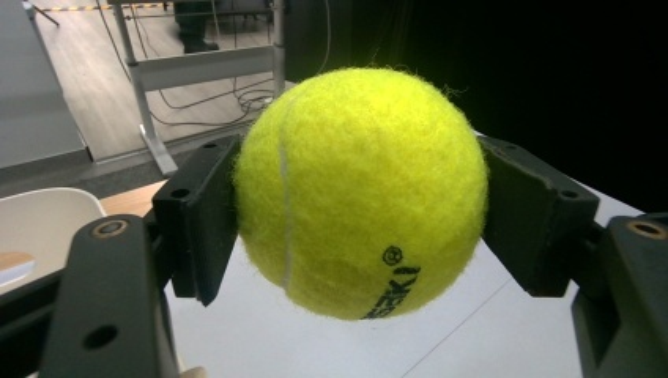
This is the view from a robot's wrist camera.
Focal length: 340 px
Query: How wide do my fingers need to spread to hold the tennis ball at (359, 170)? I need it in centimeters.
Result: About 6.7 centimeters
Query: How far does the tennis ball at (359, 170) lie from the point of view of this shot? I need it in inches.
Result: About 3.0 inches
